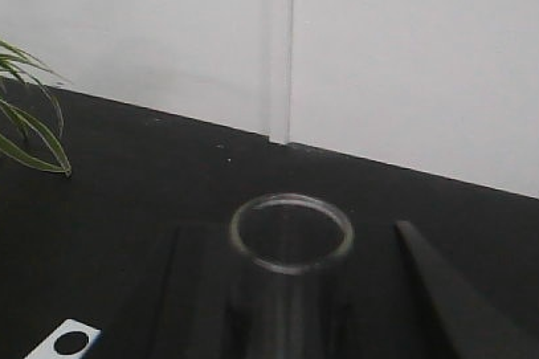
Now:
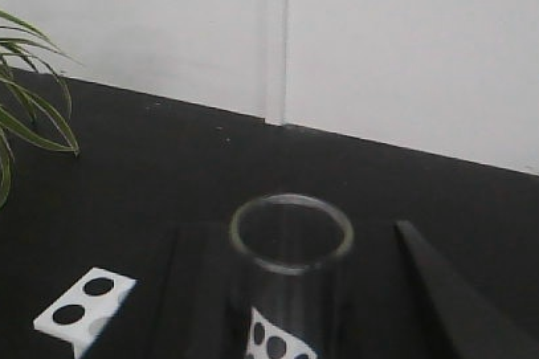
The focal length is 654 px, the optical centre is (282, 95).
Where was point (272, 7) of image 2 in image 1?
[276, 19]
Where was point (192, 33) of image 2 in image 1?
[192, 46]
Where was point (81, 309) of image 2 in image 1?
out of view
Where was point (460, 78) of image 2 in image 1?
[477, 98]
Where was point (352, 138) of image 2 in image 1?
[361, 159]
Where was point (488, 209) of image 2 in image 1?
[507, 242]
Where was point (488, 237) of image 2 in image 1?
[507, 275]
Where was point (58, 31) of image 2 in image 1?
[54, 42]
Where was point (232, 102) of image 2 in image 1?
[234, 119]
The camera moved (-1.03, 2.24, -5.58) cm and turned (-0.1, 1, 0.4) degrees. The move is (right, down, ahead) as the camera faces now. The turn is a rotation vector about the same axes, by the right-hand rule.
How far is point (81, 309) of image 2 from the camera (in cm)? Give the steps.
Same point in image 1: out of view, so can't triangulate
Depth ≈ 48.6 cm
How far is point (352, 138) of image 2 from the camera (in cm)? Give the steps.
Same point in image 1: (361, 159)
Lens distortion: small
With the camera's turn undone = (361, 159) rotated by (0.1, -1, -0.4) degrees = (350, 157)
Parallax in y = 157 − 138 = 19 px
Pixels from centre = 157 − 95 = 62 px
Depth = (focal length × move down − pixels from centre × move ahead) / parallax = (654 × 2.24 − 62 × (-5.58)) / 19 = (1464.96 − (-345.96)) / 19 = 1810.92 / 19 = 95.3 cm
